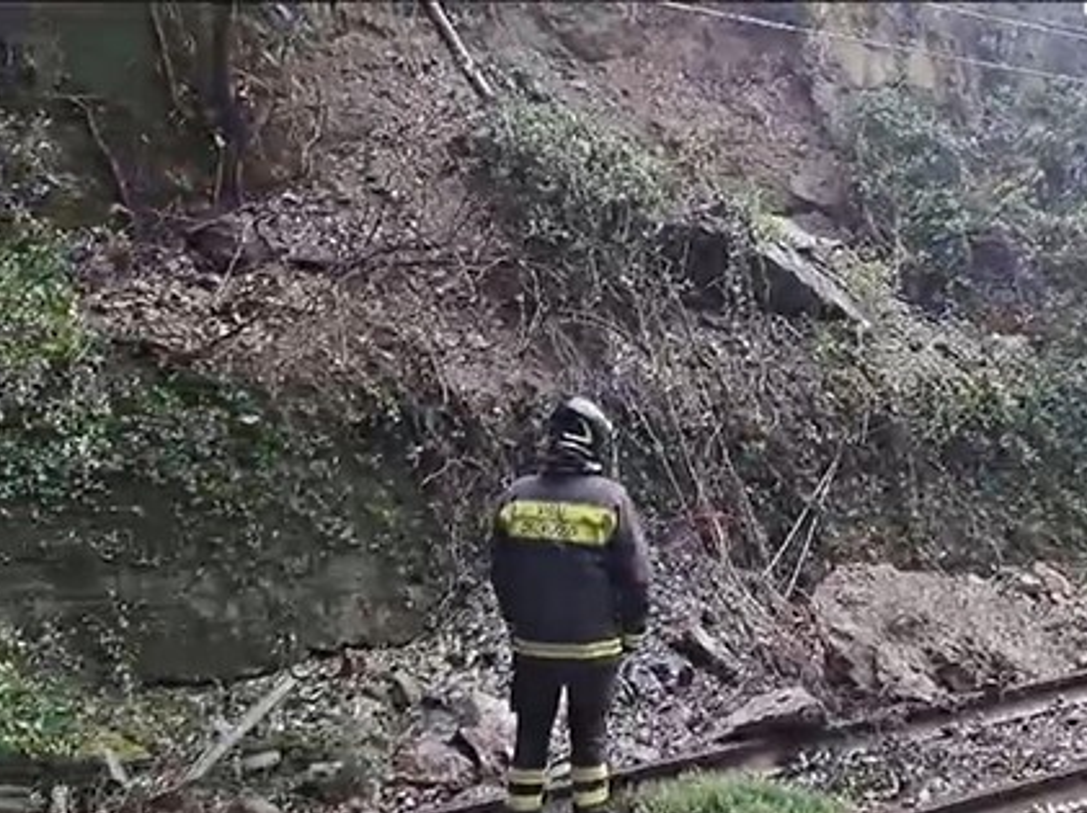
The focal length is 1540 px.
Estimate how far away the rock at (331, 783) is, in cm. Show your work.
Edges: (298, 785), (374, 777)
Physical size ≈ 37.7 cm
Apparent size = √((374 - 298)² + (785 - 777)²) = 76 px
Depth = focal length × physical size / apparent size = 1540 × 37.7 / 76 = 763.9 cm
